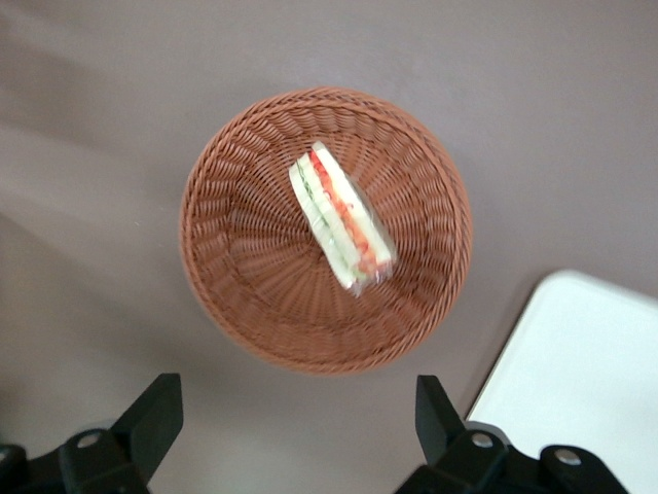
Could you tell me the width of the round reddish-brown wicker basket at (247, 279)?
291 millimeters
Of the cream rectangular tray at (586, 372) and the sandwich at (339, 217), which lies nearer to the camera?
The sandwich
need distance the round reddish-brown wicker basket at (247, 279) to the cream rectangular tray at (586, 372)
418 millimeters
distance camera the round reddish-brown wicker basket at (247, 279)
460 millimeters
